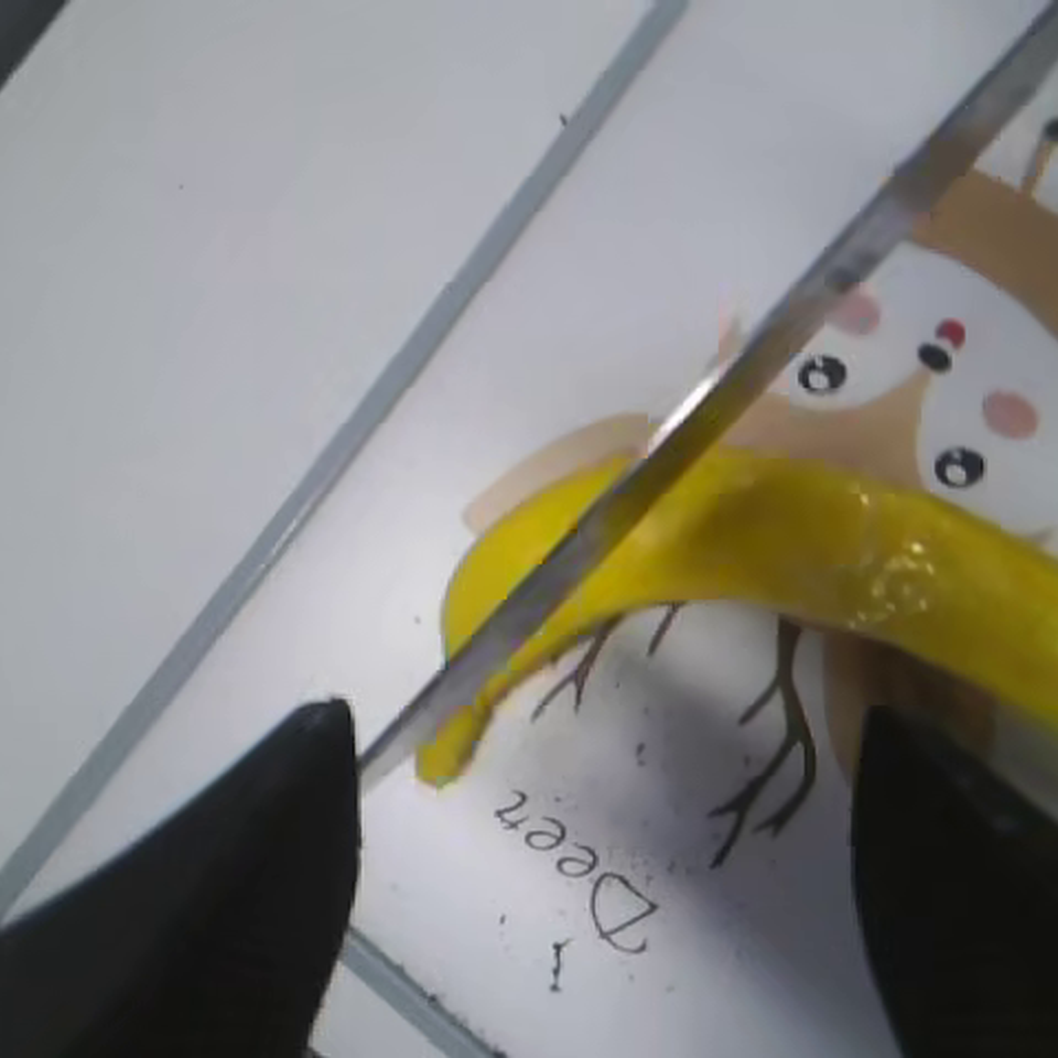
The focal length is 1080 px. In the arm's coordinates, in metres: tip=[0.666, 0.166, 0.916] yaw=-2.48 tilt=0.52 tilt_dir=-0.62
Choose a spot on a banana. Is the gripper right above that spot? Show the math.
Banana: pixel (801, 538)
Spot straight below the gripper: (687, 714)
Error right in the picture ≈ 0.027 m
Error up in the picture ≈ 0.039 m
Picture right, in the arm's axes = (cos(yaw), sin(yaw)) = (cos(-2.48), sin(-2.48)) = (-0.789, -0.614)
Picture up, in the arm's axes = (-sin(yaw), cos(yaw)) = (0.614, -0.789)
Move = error right × picture right + error up × picture up = 0.027 × (-0.789, -0.614) + 0.039 × (0.614, -0.789) = (0.003, -0.047) m
Target = tip + move = (0.666, 0.166) + (0.003, -0.047) = (0.669, 0.119) m
Length of the move = √(0.003² + (-0.047)²) = 0.047 m
Lined up (within 0.02 m)? 0.047 ≥ 0.02, so no
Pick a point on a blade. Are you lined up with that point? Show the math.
Blade: pixel (706, 413)
Spot straight below the gripper: (687, 714)
Error right in the picture ≈ 0.006 m
Error up in the picture ≈ 0.073 m
Picture right, in the arm's axes = (cos(yaw), sin(yaw)) = (cos(-2.48), sin(-2.48)) = (-0.789, -0.614)
Picture up, in the arm's axes = (-sin(yaw), cos(yaw)) = (0.614, -0.789)
Move = error right × picture right + error up × picture up = 0.006 × (-0.789, -0.614) + 0.073 × (0.614, -0.789) = (0.040, -0.061) m
Target = tip + move = (0.666, 0.166) + (0.040, -0.061) = (0.706, 0.105) m
Length of the move = √(0.040² + (-0.061)²) = 0.073 m
Lined up (within 0.02 m)? 0.073 ≥ 0.02, so no
